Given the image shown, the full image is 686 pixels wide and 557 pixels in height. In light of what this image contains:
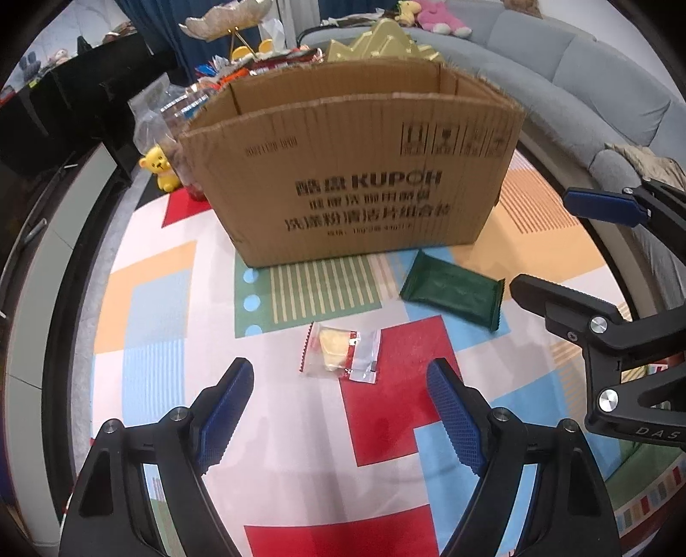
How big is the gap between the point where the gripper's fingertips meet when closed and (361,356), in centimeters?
7.2

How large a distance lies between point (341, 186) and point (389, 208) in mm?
45

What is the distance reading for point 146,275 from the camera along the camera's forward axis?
273 mm

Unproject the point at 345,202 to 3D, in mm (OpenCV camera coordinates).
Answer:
(4, -65, 186)

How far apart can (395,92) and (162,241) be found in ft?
1.129

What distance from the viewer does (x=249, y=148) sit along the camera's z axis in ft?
0.445

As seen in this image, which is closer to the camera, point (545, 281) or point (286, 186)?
point (545, 281)

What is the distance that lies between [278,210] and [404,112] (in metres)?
0.111

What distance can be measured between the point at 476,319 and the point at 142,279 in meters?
0.379

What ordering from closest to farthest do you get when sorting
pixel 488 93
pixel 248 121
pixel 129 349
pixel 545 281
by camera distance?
pixel 545 281 < pixel 248 121 < pixel 488 93 < pixel 129 349

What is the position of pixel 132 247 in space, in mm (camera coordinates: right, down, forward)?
(-314, -66, 304)

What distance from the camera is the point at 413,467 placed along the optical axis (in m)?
0.161

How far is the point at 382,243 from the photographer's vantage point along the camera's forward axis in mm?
233

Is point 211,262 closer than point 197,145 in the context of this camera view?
No

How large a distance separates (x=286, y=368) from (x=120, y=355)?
0.708 feet

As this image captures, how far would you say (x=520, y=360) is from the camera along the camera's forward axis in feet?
0.615

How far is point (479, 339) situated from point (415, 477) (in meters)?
0.126

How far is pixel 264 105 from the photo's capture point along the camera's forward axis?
0.223 metres

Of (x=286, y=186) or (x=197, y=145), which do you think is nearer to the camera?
(x=197, y=145)

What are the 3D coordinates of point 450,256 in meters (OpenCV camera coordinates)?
(0.109, -0.034, 0.243)

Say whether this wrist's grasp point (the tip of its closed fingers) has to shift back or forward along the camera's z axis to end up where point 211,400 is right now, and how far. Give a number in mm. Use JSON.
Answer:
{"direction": "back", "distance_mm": 51}

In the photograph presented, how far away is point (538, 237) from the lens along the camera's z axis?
0.811ft

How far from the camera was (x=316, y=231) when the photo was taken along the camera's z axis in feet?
0.690

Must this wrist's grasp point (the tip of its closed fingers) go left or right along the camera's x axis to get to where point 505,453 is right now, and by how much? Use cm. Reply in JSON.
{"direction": "right", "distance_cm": 4.7}

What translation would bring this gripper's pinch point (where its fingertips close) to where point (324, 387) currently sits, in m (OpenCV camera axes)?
(-0.012, 0.041, 0.067)

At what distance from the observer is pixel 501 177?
16.5 cm

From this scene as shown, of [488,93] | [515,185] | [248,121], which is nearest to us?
[248,121]
